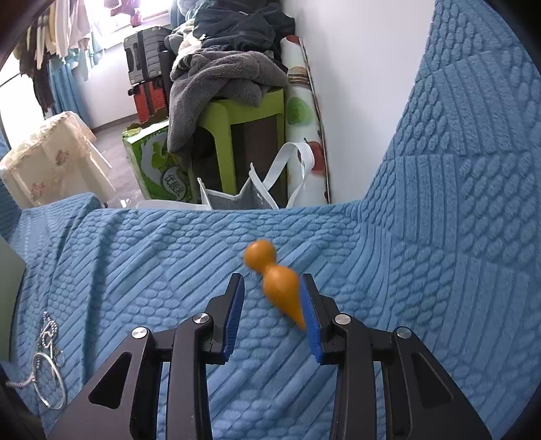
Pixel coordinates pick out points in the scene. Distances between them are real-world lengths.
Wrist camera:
### What's the straight distance from pixel (x=318, y=228) over to pixel (x=117, y=85)?
235.9 cm

### Are the camera and pixel (x=178, y=179) more than 40 cm apart?
yes

### From where this photo was taken, how far away is pixel (x=308, y=76)?
50.5 cm

